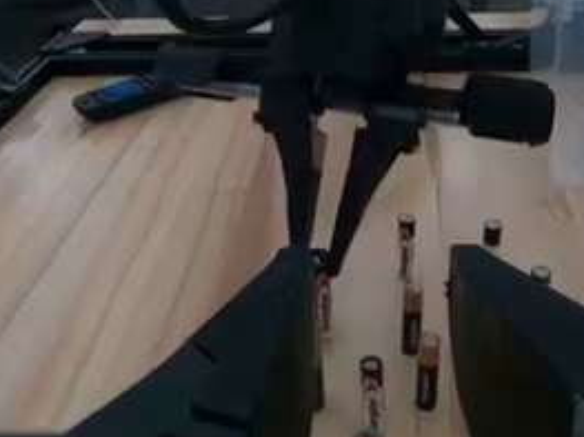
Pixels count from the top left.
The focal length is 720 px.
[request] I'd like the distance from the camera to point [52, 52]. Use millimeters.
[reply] around 763 mm
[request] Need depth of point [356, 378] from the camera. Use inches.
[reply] around 15.2 in
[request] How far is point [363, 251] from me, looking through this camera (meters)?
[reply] around 0.474 m
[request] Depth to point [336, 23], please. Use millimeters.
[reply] around 279 mm
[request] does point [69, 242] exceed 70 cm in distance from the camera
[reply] no
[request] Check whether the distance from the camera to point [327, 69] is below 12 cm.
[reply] no
